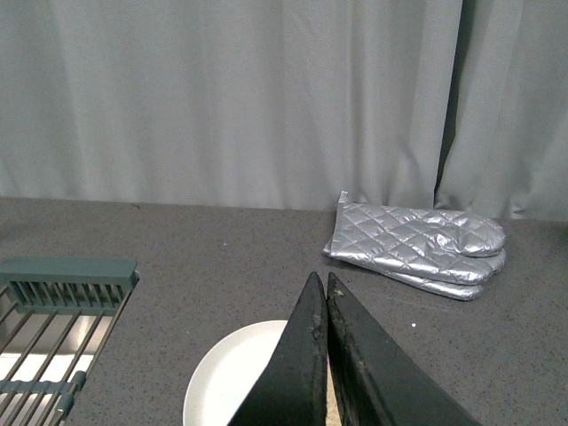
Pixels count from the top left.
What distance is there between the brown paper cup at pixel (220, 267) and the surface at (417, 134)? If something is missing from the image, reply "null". null
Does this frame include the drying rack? yes
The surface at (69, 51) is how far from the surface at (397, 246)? 22.4 inches
